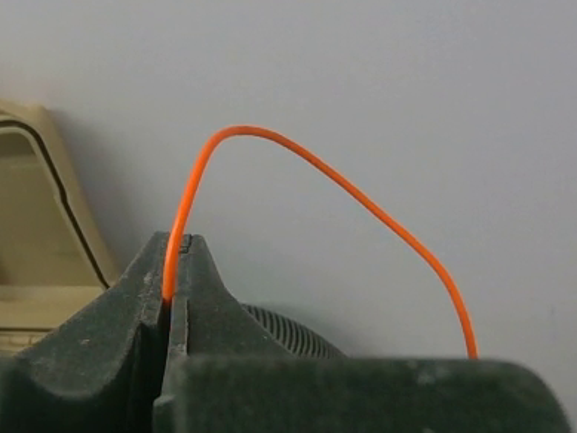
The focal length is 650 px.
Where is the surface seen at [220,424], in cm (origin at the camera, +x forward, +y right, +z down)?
(3.2, -0.3, 1.0)

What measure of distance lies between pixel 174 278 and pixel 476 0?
27.6 cm

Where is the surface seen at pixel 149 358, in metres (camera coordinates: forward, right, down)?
(0.080, -0.017, 0.018)

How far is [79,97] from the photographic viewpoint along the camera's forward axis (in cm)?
40.6

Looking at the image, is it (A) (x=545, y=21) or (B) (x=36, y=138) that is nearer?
(A) (x=545, y=21)

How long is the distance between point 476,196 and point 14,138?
1.018 feet

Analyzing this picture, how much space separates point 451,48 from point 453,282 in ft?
0.64

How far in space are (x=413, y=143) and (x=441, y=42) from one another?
0.230ft

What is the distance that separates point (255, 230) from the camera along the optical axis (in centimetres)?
47.3

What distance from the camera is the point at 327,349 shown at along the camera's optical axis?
505 mm

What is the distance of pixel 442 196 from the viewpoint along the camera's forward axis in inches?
16.85

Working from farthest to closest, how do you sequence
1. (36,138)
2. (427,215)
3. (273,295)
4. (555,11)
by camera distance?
(273,295)
(427,215)
(36,138)
(555,11)

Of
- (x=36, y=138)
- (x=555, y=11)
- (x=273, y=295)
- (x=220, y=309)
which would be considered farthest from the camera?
(x=273, y=295)

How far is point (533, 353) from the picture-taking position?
53.4cm

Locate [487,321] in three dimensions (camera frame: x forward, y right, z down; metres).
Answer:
(0.513, 0.146, 0.077)

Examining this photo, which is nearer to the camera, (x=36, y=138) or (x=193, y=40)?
(x=193, y=40)

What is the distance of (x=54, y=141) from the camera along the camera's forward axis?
0.41 metres

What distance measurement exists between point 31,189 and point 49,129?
87mm

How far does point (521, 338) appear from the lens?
523 mm

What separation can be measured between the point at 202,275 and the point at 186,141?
31.8 centimetres

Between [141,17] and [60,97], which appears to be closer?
[141,17]

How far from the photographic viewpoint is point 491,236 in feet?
1.47

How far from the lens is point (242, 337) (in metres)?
0.09
